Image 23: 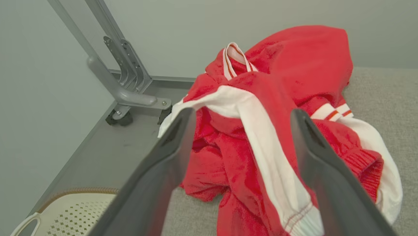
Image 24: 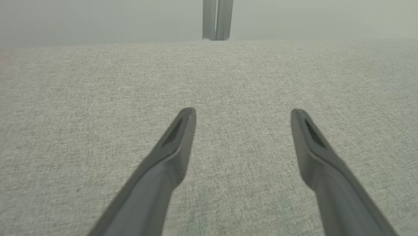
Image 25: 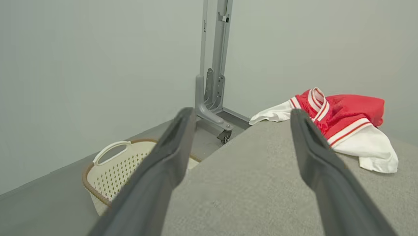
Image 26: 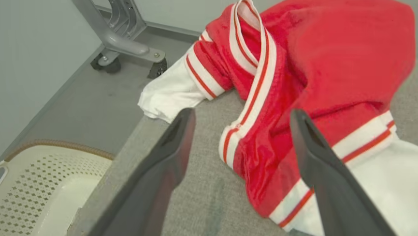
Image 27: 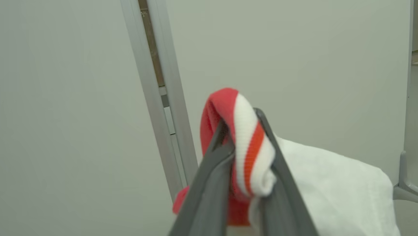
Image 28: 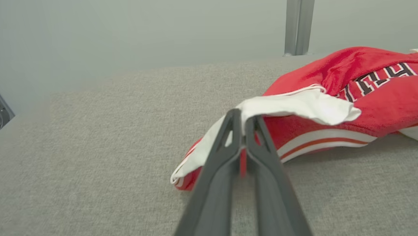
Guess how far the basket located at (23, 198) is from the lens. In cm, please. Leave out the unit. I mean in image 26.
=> 55
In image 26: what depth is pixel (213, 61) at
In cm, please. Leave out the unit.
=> 22
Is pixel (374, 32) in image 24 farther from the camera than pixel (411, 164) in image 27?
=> No
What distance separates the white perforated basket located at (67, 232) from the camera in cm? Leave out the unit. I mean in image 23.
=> 61
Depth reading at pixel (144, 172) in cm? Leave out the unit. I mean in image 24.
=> 8
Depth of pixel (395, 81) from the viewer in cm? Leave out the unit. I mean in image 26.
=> 14
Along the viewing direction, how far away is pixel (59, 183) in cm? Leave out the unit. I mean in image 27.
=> 51
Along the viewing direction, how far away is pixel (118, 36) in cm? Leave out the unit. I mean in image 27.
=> 49
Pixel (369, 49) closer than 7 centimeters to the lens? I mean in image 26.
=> No
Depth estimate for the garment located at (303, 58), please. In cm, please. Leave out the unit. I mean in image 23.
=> 25
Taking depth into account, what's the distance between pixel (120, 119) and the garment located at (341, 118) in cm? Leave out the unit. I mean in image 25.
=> 67
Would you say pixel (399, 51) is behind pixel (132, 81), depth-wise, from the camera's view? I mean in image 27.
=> Yes
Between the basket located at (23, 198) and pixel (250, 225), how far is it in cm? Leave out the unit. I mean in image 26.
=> 58
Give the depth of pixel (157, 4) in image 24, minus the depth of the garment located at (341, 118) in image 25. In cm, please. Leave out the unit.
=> 13
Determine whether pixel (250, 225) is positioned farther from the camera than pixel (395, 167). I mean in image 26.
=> Yes
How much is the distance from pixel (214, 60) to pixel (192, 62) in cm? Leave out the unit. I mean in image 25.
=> 13
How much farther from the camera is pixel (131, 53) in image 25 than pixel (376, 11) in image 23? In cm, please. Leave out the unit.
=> 29
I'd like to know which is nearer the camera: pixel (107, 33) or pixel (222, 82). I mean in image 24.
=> pixel (222, 82)
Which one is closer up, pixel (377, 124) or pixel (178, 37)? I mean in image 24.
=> pixel (377, 124)
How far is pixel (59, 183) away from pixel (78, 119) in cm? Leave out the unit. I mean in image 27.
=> 13
